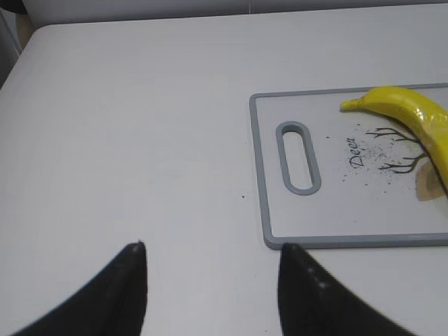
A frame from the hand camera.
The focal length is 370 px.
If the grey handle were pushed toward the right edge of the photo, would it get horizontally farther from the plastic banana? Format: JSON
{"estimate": "no"}
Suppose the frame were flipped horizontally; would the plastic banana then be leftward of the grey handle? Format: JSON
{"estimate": "yes"}
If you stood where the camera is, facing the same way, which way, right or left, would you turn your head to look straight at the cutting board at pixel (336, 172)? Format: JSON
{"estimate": "right"}
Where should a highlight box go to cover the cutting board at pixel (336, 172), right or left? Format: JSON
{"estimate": "right"}
